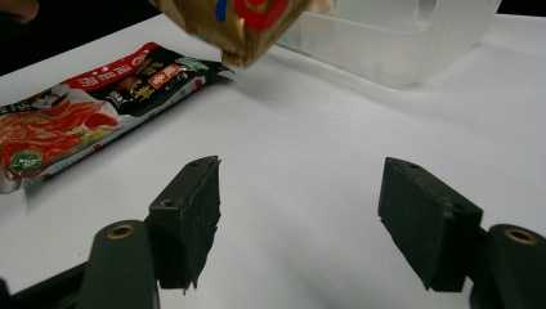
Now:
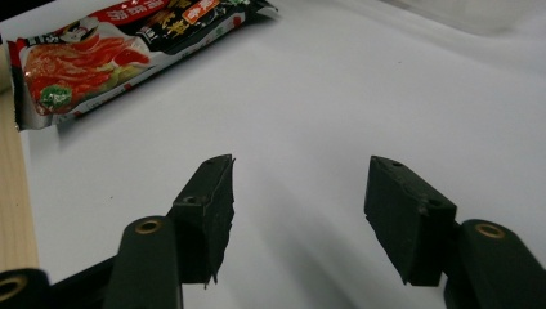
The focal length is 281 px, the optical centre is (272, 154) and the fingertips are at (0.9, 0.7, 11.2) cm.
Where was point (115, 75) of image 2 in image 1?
[84, 138]
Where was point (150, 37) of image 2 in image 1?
[118, 102]
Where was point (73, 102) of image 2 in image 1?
[43, 165]
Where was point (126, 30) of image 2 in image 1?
[96, 95]
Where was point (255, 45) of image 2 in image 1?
[215, 103]
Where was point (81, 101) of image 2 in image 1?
[51, 163]
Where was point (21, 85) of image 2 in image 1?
out of view
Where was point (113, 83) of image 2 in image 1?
[83, 145]
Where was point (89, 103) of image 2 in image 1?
[58, 165]
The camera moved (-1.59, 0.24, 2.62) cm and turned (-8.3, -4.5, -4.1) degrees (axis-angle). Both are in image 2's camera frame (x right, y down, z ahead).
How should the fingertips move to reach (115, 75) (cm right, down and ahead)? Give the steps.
Same point in image 1: (84, 138)
Lens distortion: small
Without the rotation = (84, 138) rotated by (8.3, 4.5, 4.1) degrees = (114, 86)
Disparity in y = 86 - 75 = 11 px
Pixels from centre = 86 - 154 = -68 px
Depth = (focal length × move down - pixels from centre × move ahead) / disparity = (281 × 0.24 - (-68) × 2.62) / 11 = (67.44 - (-178.16)) / 11 = 245.6 / 11 = 22.3 cm
Right of the camera = (x - centre x) × depth / focal length = (115 - 272) × 22.3 / 281 = -12.5 cm
Down from the camera = (y - centre y) × depth / focal length = (75 - 154) × 22.3 / 281 = -6.3 cm
From the fingertips = (right, down, depth) - fingertips = (-12.5, -6.3, 22.3) - (0.9, 0.7, 11.2) = (-13.4, -7.0, 11.1) cm
Is that point where the fingertips would close? no
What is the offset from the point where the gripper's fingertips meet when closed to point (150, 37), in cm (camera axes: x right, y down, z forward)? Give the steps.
Same point in image 1: (118, 102)
Lens distortion: small
Without the rotation = (118, 102) rotated by (8.3, 4.5, 4.1) degrees = (146, 51)
Disparity in y = 51 - 37 = 14 px
Pixels from centre = 51 - 154 = -103 px
Depth = (focal length × move down - pixels from centre × move ahead) / disparity = (281 × 0.24 - (-103) × 2.62) / 14 = (67.44 - (-269.86)) / 14 = 337.3 / 14 = 24.1 cm
Right of the camera ≈ -10.6 cm
Down from the camera ≈ -10.1 cm
From the fingertips = (right, down, depth) - fingertips = (-10.6, -10.1, 24.1) - (0.9, 0.7, 11.2) = (-11.5, -10.8, 12.9) cm
Is that point where the fingertips would close? no
